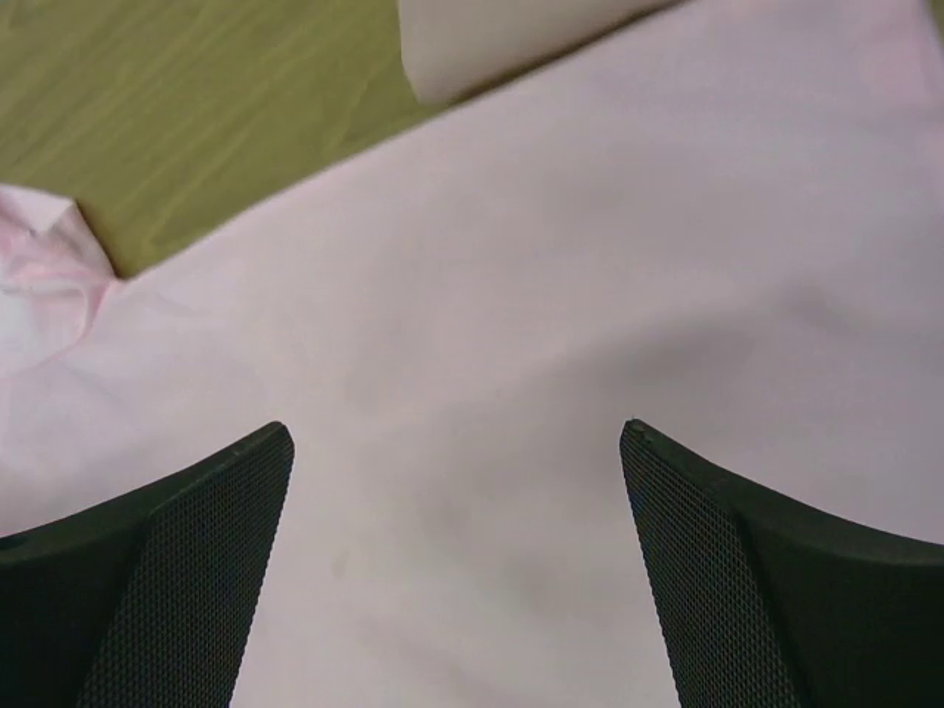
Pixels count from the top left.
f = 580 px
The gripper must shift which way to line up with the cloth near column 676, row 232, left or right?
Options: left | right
right
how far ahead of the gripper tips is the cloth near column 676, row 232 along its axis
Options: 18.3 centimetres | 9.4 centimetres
9.4 centimetres
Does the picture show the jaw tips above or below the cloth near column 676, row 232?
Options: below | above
below
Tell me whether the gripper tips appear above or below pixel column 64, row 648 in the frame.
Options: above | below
above
